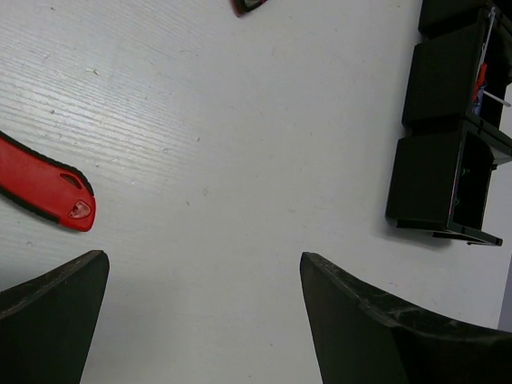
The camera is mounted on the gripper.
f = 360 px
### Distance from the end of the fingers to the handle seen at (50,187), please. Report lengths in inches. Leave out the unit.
5.4

